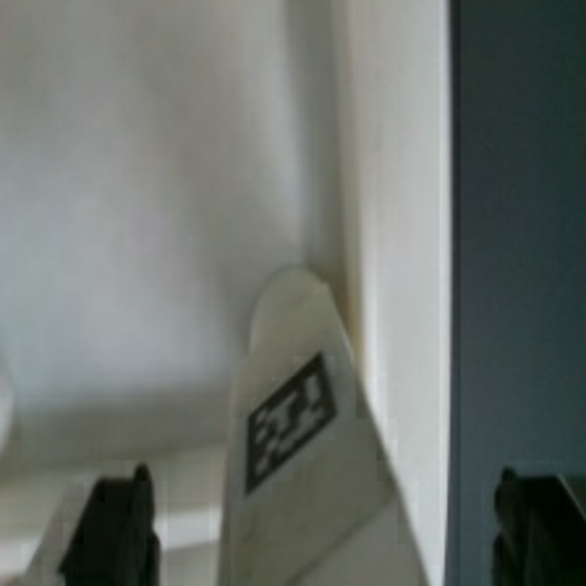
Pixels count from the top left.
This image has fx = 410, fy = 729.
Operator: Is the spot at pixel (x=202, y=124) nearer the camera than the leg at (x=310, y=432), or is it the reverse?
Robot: The leg at (x=310, y=432) is closer.
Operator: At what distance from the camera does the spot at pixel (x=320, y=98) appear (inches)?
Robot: 5.4 in.
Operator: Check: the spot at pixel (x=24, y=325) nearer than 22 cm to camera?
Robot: Yes.
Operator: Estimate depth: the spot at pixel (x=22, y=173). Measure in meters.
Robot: Its depth is about 0.131 m.
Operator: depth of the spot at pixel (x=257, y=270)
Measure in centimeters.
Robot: Somewhere near 14.2 cm.
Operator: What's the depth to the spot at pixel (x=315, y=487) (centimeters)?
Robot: 7.2 cm.
